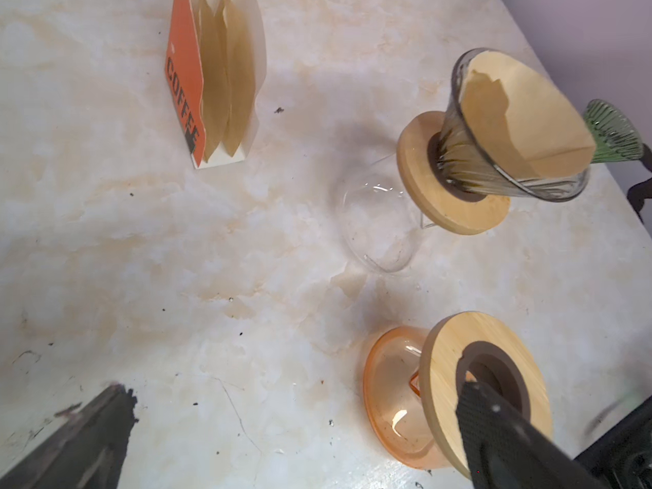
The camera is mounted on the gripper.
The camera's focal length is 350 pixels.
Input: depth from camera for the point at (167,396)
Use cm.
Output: 25.3 cm
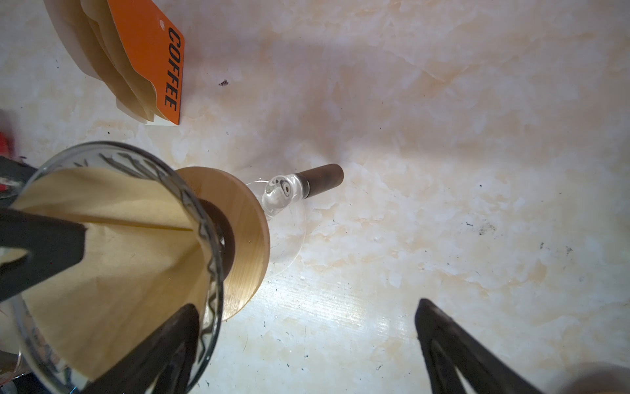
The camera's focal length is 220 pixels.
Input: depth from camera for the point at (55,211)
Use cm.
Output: 9.9 cm
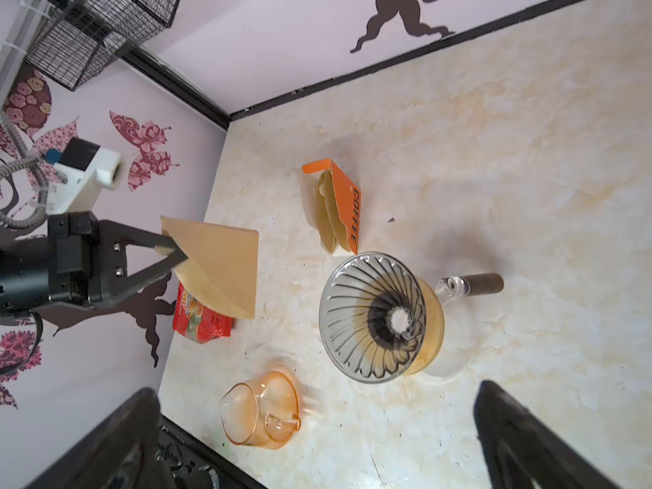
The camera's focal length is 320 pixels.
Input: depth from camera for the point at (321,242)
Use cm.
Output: 53.4 cm
